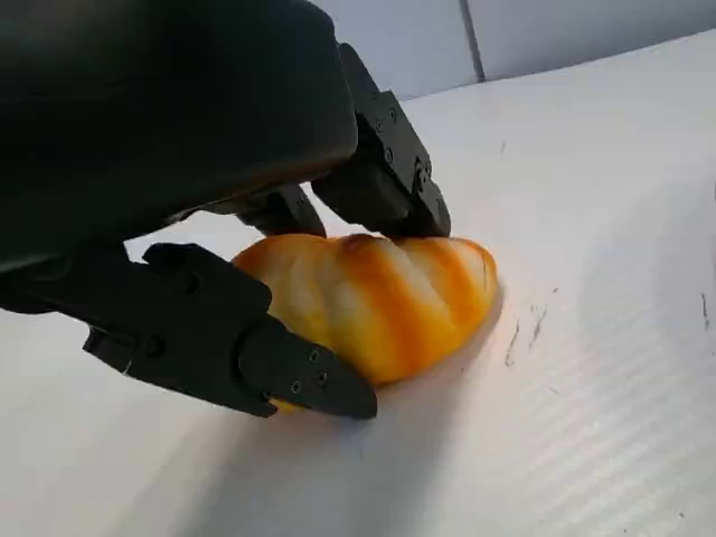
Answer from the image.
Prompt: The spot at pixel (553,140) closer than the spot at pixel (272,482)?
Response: No.

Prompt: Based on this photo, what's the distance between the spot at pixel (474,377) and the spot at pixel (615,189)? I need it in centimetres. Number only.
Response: 11.0

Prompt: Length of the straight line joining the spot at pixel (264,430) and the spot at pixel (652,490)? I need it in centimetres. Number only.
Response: 11.0

